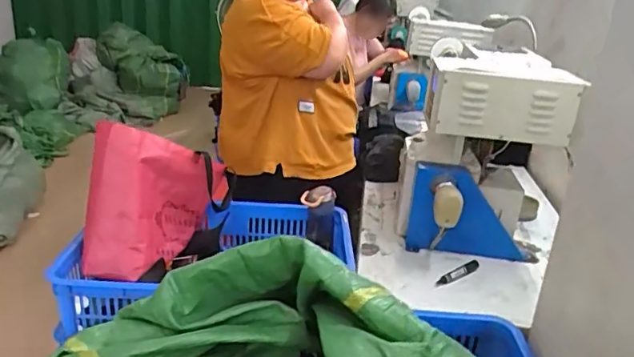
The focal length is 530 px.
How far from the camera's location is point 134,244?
109.4cm

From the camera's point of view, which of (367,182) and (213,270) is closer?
(213,270)

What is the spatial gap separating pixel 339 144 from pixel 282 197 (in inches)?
10.35

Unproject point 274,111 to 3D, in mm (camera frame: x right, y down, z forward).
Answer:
(-116, -182, 1443)

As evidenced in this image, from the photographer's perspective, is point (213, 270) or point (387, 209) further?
point (387, 209)

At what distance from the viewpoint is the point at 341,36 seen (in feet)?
4.409

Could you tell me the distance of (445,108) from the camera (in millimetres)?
1107

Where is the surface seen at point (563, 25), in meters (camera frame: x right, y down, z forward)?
(0.786, -0.488, 1.691)

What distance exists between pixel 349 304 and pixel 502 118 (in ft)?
2.110

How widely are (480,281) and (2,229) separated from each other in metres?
2.122

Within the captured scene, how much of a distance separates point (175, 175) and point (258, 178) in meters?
0.292

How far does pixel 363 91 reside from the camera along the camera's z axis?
9.277 feet

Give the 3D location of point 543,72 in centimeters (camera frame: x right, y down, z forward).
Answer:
(48.1, -22.5, 112.9)

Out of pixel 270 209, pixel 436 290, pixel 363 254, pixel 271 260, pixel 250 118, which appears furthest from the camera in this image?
pixel 250 118

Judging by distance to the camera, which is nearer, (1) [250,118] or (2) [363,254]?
(2) [363,254]

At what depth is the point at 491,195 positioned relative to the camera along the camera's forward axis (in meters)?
1.229

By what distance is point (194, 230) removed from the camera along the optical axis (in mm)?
1287

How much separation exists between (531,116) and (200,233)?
2.668 feet

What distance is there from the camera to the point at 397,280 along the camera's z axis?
107.5cm

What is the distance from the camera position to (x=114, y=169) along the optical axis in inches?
44.57

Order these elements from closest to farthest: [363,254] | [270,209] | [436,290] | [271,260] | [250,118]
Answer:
[271,260] < [436,290] < [363,254] < [270,209] < [250,118]

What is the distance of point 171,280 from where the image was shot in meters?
0.732

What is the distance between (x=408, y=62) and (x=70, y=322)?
5.880 feet
